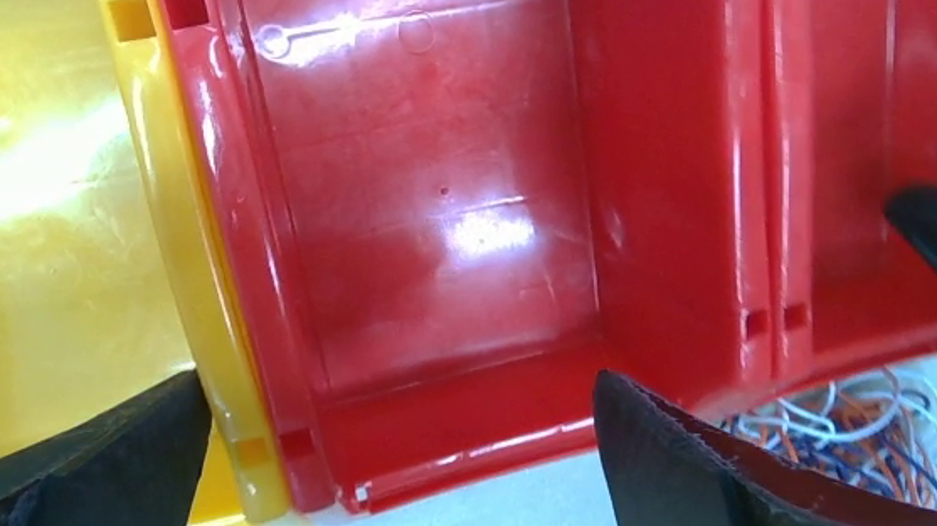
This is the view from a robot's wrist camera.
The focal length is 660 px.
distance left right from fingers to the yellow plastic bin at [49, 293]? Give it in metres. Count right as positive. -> -0.108
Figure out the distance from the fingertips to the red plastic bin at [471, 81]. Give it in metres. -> 0.103
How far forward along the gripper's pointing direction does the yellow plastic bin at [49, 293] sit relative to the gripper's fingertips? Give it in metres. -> 0.046
